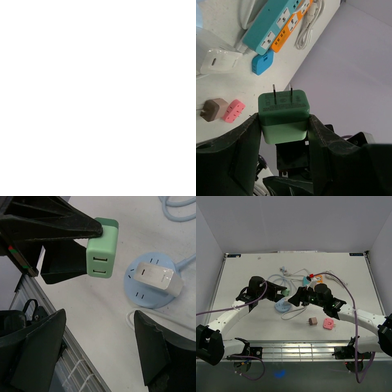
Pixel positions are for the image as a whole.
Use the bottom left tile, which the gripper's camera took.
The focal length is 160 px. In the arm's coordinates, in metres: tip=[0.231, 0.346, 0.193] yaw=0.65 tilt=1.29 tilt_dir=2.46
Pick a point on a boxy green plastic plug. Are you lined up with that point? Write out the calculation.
Boxy green plastic plug: pixel (103, 247)
Going straight down, the gripper lands at: (165, 330)
Gap right in the image ≈ 0.022 m (as if seen from straight overhead; perspective puts the point's pixel left of the landing spot)
Gap up in the image ≈ 0.051 m
Image right, in the arm's axes = (cos(yaw), sin(yaw)) = (cos(0.65), sin(0.65)) = (0.796, 0.605)
Image up, in the arm's axes = (-sin(yaw), cos(yaw)) = (-0.605, 0.796)
Move = gap right × image right + gap up × image up = 0.022 × (0.796, 0.605) + 0.051 × (-0.605, 0.796) = (-0.013, 0.054) m
New position = tip + move = (0.231, 0.346) + (-0.013, 0.054) = (0.218, 0.400) m
Distance to move = √((-0.013)² + 0.054²) = 0.056 m
Lined up (within 0.02 m)? 0.056 ≥ 0.02, so no
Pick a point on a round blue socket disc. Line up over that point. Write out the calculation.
Round blue socket disc: pixel (147, 298)
Going straight down, the gripper lands at: (165, 330)
Gap right in the image ≈ -0.015 m
Gap up in the image ≈ 0.053 m
Image right, in the arm's axes = (cos(yaw), sin(yaw)) = (cos(0.65), sin(0.65)) = (0.796, 0.605)
Image up, in the arm's axes = (-sin(yaw), cos(yaw)) = (-0.605, 0.796)
Move = gap right × image right + gap up × image up = -0.015 × (0.796, 0.605) + 0.053 × (-0.605, 0.796) = (-0.044, 0.033) m
New position = tip + move = (0.231, 0.346) + (-0.044, 0.033) = (0.187, 0.379) m
Distance to move = √((-0.044)² + 0.033²) = 0.055 m
Lined up before the move (within 0.02 m)? 0.055 ≥ 0.02, so no
